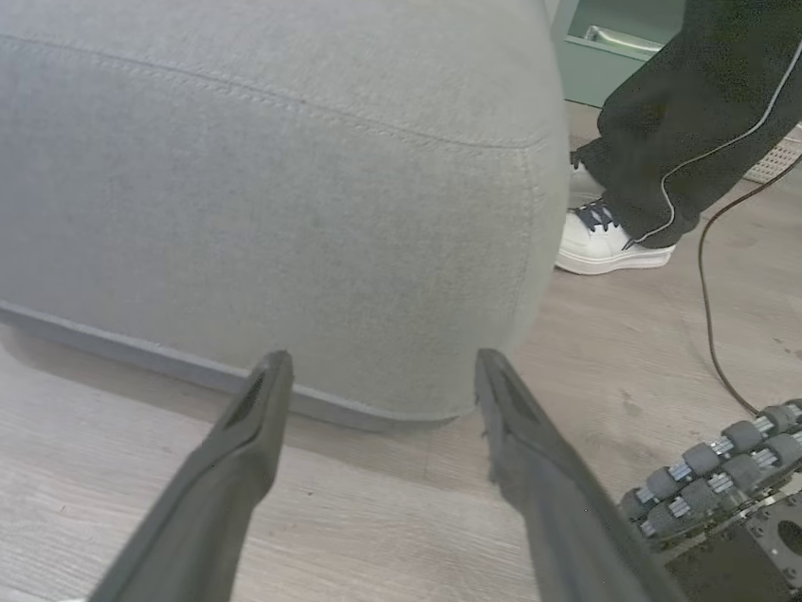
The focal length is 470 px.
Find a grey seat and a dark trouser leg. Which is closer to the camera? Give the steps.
Grey seat: pixel (218, 172), depth ≈ 26.6 cm
Dark trouser leg: pixel (703, 95), depth ≈ 59.5 cm
Compare the depths: 26.6 < 59.5
Closer to the camera: grey seat
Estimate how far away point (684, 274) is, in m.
0.834
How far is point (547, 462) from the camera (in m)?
0.073
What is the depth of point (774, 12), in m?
0.485
